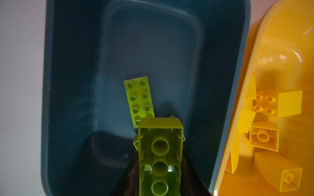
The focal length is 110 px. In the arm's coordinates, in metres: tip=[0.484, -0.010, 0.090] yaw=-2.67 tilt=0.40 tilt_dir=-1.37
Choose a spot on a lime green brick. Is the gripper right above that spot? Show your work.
Lime green brick: at (160, 149)
Going straight down, the gripper lands at: (157, 159)
Offset right in the picture ≈ 0.001 m
Offset up in the picture ≈ 0.015 m
Picture right, in the arm's axes = (cos(yaw), sin(yaw)) = (cos(-2.67), sin(-2.67)) = (-0.891, -0.454)
Picture up, in the arm's axes = (-sin(yaw), cos(yaw)) = (0.454, -0.891)
Move = offset right * picture right + offset up * picture up = 0.001 * (-0.891, -0.454) + 0.015 * (0.454, -0.891) = (0.006, -0.014) m
Goal = tip + move = (0.484, -0.010) + (0.006, -0.014) = (0.490, -0.024) m
Length of the move = sqrt(0.006^2 + (-0.014)^2) = 0.015 m
Lined up (within 0.02 m)? 0.015 < 0.02, so yes
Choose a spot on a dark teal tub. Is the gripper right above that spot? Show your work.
Dark teal tub: at (68, 85)
Going straight down, the gripper lands at: (157, 159)
Offset right in the picture ≈ -0.082 m
Offset up in the picture ≈ 0.060 m
Picture right, in the arm's axes = (cos(yaw), sin(yaw)) = (cos(-2.67), sin(-2.67)) = (-0.891, -0.454)
Picture up, in the arm's axes = (-sin(yaw), cos(yaw)) = (0.454, -0.891)
Move = offset right * picture right + offset up * picture up = -0.082 * (-0.891, -0.454) + 0.060 * (0.454, -0.891) = (0.100, -0.016) m
Goal = tip + move = (0.484, -0.010) + (0.100, -0.016) = (0.584, -0.026) m
Length of the move = sqrt(0.100^2 + (-0.016)^2) = 0.101 m
Lined up (within 0.02 m)? 0.101 >= 0.02, so no
